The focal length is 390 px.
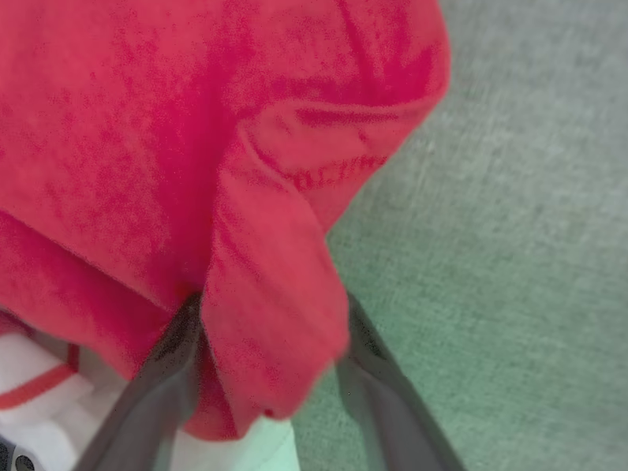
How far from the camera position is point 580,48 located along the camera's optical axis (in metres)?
0.10

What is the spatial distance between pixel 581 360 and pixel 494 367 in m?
0.02

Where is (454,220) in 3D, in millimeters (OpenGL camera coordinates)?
(35, 4, -104)

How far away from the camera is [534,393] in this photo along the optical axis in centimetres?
11.1

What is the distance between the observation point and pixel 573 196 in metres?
0.10

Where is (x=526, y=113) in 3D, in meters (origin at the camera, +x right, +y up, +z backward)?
(0.050, 0.028, -0.100)

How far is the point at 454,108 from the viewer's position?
100mm

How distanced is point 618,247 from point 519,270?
23 millimetres

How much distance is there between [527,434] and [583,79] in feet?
0.31

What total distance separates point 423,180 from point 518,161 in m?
0.02

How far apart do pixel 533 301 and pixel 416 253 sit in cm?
3.3

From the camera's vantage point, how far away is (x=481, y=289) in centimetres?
10.7

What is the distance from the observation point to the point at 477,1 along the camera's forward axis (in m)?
0.10

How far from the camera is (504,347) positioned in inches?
4.31

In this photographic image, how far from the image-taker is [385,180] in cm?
10.4

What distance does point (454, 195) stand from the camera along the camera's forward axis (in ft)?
0.34

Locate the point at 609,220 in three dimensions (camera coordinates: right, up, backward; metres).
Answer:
(0.071, 0.003, -0.103)

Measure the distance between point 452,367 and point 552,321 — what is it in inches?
1.09
